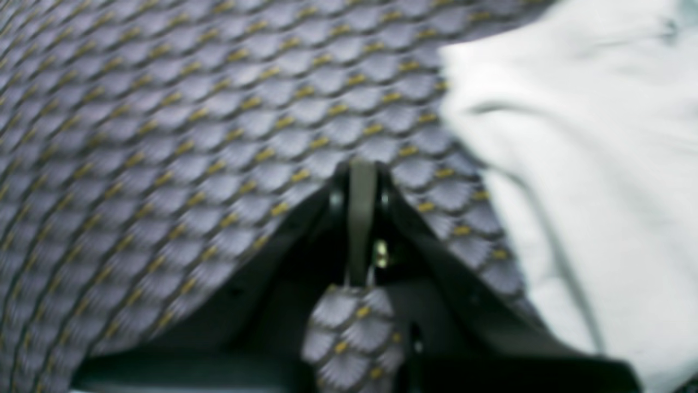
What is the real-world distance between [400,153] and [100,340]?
0.834ft

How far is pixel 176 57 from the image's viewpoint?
0.228m

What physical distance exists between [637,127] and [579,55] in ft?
0.196

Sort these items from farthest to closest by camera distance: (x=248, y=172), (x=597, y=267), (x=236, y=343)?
(x=248, y=172) > (x=597, y=267) > (x=236, y=343)

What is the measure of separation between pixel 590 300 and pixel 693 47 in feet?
0.580

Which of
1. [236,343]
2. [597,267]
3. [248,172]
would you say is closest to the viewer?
[236,343]

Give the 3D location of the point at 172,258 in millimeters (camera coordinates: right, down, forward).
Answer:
(-132, 42, 213)

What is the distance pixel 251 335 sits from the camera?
5.6 centimetres

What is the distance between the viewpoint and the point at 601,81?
192mm

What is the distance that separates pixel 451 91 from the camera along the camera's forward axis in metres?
0.210

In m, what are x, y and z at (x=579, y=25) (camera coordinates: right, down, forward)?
(0.153, -0.118, 0.199)

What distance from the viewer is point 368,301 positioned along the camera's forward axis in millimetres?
200

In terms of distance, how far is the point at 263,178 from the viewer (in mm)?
214

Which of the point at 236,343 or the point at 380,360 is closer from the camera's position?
the point at 236,343

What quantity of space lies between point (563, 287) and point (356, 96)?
182 mm

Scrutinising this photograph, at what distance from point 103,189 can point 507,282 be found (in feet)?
0.971

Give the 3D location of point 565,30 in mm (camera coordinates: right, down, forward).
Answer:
(144, -116, 201)

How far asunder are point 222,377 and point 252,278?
28mm

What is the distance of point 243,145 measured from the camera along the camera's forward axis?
0.218 metres

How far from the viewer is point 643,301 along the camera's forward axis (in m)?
0.164

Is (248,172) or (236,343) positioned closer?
(236,343)

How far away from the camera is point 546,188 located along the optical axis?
0.184 meters
